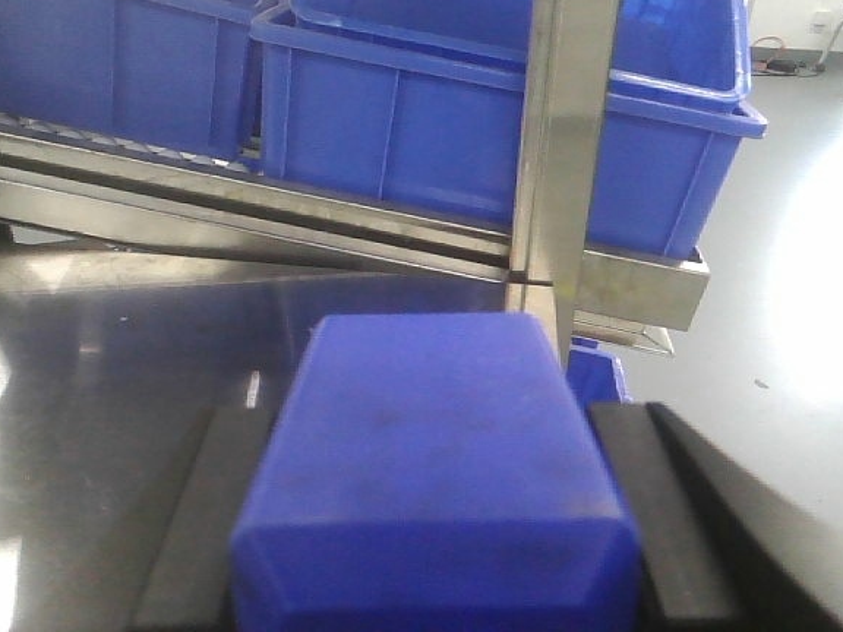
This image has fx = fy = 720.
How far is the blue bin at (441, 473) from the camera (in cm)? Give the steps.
Physical size ≈ 4.0 cm
Edges: (256, 473), (609, 473)
Apparent size = 609 − 256 = 353 px
Depth = focal length × physical size / apparent size = 720 × 4.0 / 353 = 8.2 cm
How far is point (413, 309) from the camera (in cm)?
61.9
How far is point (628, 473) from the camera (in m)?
0.095
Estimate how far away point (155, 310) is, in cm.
60.3
